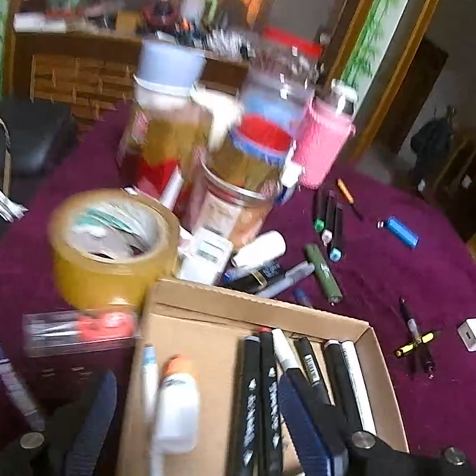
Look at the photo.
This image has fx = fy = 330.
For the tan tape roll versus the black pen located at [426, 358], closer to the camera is the tan tape roll.
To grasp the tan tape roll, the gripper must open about 0.097 metres.
